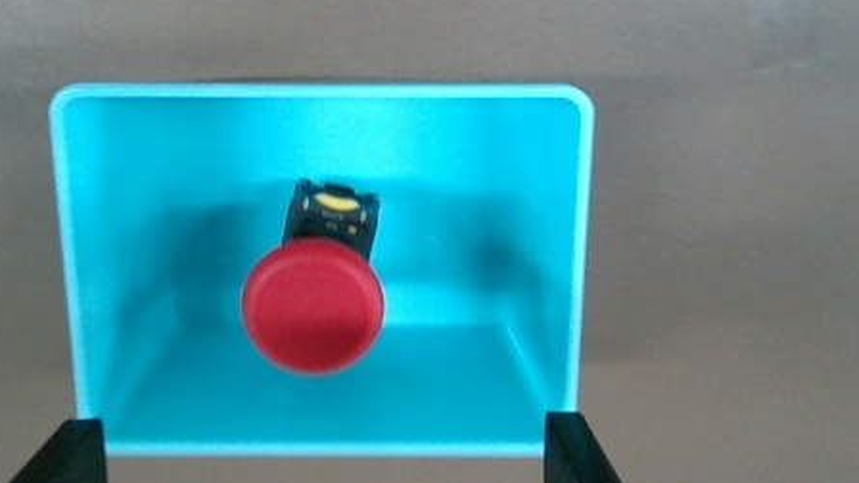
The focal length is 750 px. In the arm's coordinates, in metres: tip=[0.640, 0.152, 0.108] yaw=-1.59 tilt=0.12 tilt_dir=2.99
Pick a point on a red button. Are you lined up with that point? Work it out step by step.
Red button: pixel (313, 298)
Going straight down, the gripper lands at: (339, 356)
Error right in the picture ≈ -0.007 m
Error up in the picture ≈ 0.017 m
Picture right, in the arm's axes = (cos(yaw), sin(yaw)) = (cos(-1.59), sin(-1.59)) = (-0.019, -1.000)
Picture up, in the arm's axes = (-sin(yaw), cos(yaw)) = (1.000, -0.019)
Move = error right × picture right + error up × picture up = -0.007 × (-0.019, -1.000) + 0.017 × (1.000, -0.019) = (0.017, 0.007) m
New position = tip + move = (0.640, 0.152) + (0.017, 0.007) = (0.657, 0.159) m
Distance to move = √(0.017² + 0.007²) = 0.018 m
Lined up (within 0.02 m)? 0.018 < 0.02, so yes
